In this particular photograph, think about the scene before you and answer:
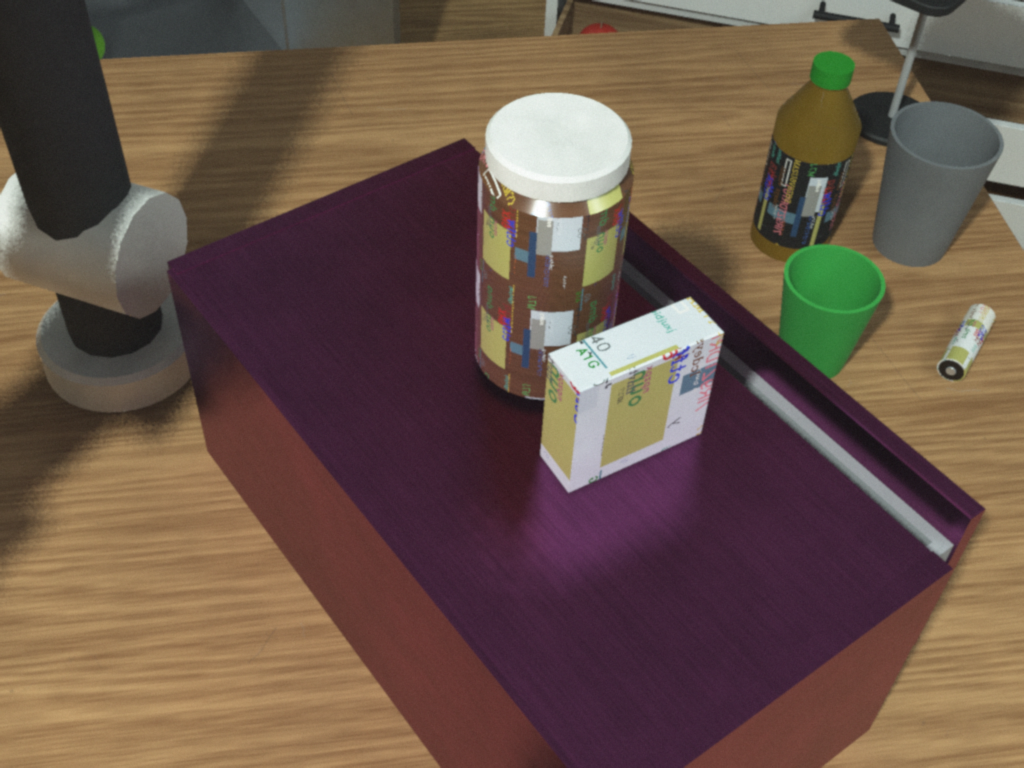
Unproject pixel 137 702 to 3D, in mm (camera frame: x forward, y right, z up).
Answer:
(738, -218, -186)

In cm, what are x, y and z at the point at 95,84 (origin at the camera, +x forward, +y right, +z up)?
(73.5, -24.2, 17.4)

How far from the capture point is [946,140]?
100.0cm

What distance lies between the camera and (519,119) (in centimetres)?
59.9

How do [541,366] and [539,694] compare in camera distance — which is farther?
[541,366]

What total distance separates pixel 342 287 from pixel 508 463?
0.526 ft

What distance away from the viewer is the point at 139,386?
86.9cm

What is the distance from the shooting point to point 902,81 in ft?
3.645

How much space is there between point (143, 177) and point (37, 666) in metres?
0.459

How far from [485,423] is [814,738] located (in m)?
0.240

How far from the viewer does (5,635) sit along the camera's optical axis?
76.4cm

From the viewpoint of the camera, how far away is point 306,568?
0.775m

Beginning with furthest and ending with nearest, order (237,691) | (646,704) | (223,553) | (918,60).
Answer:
1. (918,60)
2. (223,553)
3. (237,691)
4. (646,704)

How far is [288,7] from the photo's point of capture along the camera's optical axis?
2321 mm

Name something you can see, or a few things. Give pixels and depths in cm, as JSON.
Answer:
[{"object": "bottle", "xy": [808, 161], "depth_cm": 94.2}, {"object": "battery", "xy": [966, 342], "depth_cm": 93.2}]

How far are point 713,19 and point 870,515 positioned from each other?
1.269 meters

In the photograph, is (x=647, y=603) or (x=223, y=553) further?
(x=223, y=553)

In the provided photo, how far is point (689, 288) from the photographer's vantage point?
77.8cm
